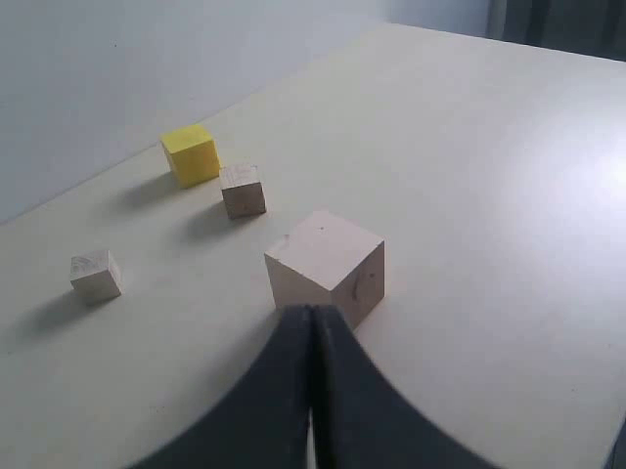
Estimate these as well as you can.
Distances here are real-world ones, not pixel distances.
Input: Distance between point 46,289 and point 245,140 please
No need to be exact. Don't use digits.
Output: thirty-five centimetres
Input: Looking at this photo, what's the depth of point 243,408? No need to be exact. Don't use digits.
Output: seven centimetres
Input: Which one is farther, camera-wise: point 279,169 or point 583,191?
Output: point 279,169
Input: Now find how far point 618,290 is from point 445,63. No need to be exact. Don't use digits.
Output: fifty-six centimetres
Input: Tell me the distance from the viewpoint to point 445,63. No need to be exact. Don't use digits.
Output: ninety centimetres
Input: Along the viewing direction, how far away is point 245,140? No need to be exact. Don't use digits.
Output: seventy-six centimetres
